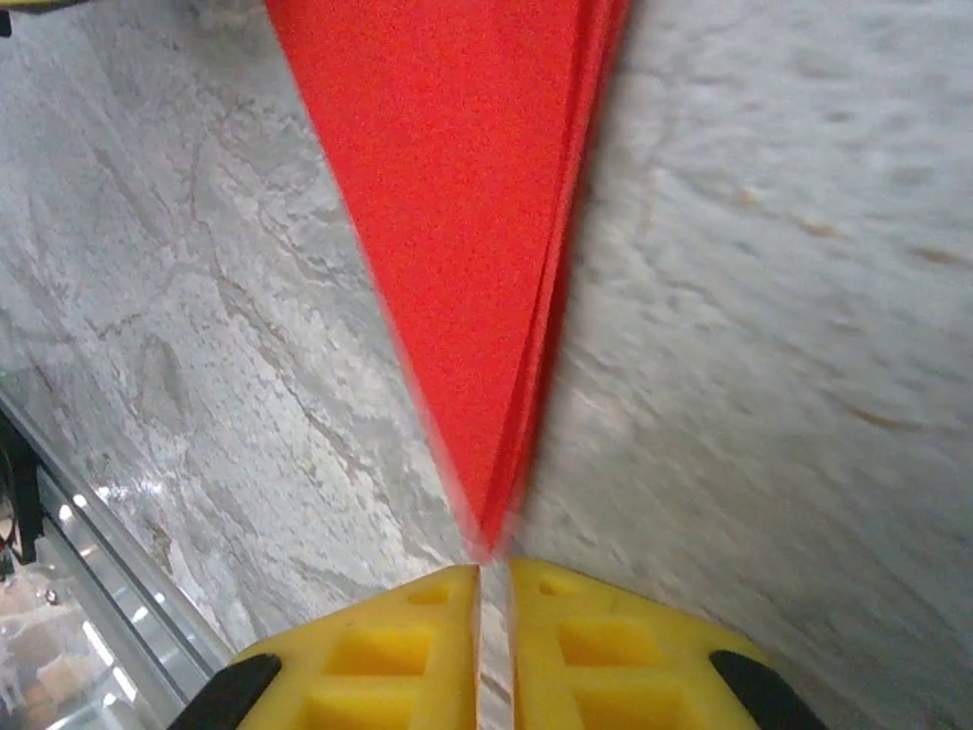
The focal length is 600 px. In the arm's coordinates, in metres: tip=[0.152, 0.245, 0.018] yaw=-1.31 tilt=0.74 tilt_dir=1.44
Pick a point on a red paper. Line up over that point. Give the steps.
Red paper: pixel (450, 110)
Spot straight below the gripper: (515, 577)
Error right in the picture ≈ -0.007 m
Error up in the picture ≈ 0.072 m
Picture right, in the arm's axes = (cos(yaw), sin(yaw)) = (cos(-1.31), sin(-1.31)) = (0.258, -0.966)
Picture up, in the arm's axes = (-sin(yaw), cos(yaw)) = (0.966, 0.258)
Move = error right × picture right + error up × picture up = -0.007 × (0.258, -0.966) + 0.072 × (0.966, 0.258) = (0.068, 0.025) m
New position = tip + move = (0.152, 0.245) + (0.068, 0.025) = (0.220, 0.270) m
Length of the move = √(0.068² + 0.025²) = 0.072 m
Lined up before the move (within 0.02 m)? 0.072 ≥ 0.02, so no
